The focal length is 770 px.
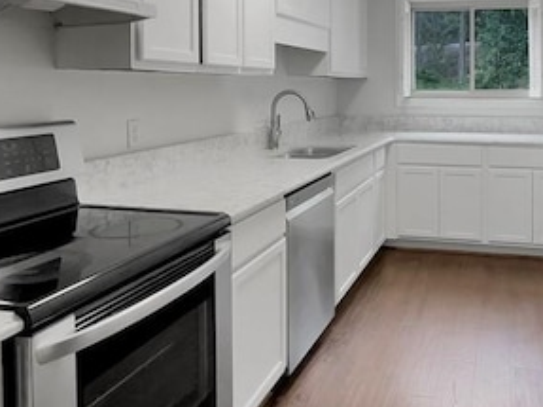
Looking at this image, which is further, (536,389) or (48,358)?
(536,389)

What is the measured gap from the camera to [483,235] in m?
5.70

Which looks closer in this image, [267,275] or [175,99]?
[267,275]

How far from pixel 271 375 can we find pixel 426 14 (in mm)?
4546

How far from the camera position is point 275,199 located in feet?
8.91

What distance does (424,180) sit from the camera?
582 cm

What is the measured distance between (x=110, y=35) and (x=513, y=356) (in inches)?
91.7

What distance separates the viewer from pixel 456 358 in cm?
353

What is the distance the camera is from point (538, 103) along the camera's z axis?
243 inches

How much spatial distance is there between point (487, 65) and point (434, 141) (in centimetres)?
109

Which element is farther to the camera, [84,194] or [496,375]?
[496,375]

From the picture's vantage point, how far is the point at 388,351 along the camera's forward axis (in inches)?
144

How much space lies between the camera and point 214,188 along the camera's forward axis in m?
2.80

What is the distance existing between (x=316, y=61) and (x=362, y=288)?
1521 millimetres

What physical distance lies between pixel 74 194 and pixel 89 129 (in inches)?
16.4

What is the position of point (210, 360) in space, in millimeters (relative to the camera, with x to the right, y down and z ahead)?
(-166, 435, 2112)

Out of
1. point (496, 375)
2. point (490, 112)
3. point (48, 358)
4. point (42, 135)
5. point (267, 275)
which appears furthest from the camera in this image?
point (490, 112)

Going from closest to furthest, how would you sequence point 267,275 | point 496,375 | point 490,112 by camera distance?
point 267,275 < point 496,375 < point 490,112

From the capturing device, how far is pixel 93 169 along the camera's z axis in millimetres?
2693

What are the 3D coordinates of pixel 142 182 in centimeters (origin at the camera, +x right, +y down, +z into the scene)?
(-49, -8, 298)

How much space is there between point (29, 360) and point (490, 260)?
193 inches

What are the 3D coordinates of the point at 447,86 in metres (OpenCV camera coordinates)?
(1.49, -0.98, 6.51)

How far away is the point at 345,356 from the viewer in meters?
3.58
